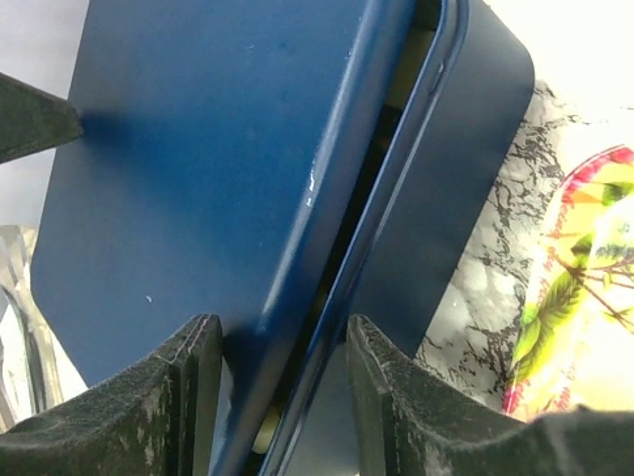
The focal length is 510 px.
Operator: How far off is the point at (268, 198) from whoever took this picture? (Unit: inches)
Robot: approx. 5.7 inches
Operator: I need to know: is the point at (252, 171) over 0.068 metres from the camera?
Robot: yes
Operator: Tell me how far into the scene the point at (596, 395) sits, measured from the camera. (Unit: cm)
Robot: approx. 14.6 centimetres
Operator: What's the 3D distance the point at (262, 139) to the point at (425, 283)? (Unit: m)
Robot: approx. 0.071 metres
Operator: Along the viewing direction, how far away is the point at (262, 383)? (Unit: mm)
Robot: approx. 144 millimetres
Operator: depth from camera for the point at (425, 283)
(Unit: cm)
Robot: approx. 17.0 centimetres
